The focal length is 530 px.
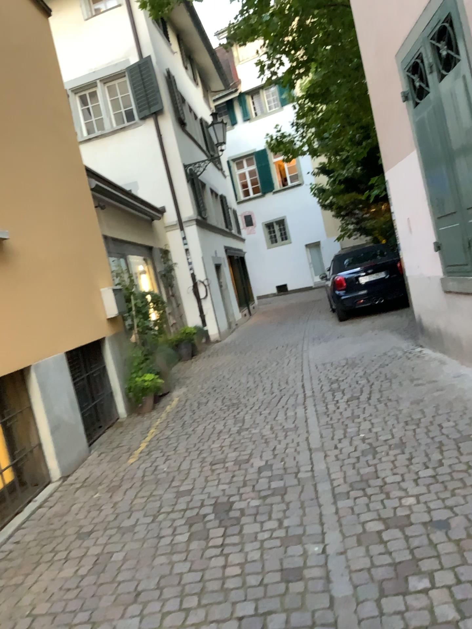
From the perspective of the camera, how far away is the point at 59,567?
2.85m

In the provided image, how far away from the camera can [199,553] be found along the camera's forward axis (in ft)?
8.86

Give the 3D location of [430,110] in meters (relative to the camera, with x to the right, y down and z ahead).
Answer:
(1.65, -1.67, 4.45)

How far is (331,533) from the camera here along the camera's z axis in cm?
262

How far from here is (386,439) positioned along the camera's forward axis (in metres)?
3.66

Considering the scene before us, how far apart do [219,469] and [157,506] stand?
60 centimetres

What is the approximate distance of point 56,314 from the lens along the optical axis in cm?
488

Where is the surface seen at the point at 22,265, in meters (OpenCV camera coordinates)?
(-1.76, -0.35, 4.37)

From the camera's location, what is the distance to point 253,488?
3373 millimetres

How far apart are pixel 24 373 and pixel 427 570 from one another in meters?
3.24

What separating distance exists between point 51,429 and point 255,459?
1.76m

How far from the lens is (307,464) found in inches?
141

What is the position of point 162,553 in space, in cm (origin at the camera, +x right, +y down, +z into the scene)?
(-38, 129, 278)

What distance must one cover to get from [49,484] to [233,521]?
203cm

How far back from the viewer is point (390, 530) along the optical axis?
252 cm

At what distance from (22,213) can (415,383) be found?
386cm

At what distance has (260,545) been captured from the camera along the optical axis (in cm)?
265
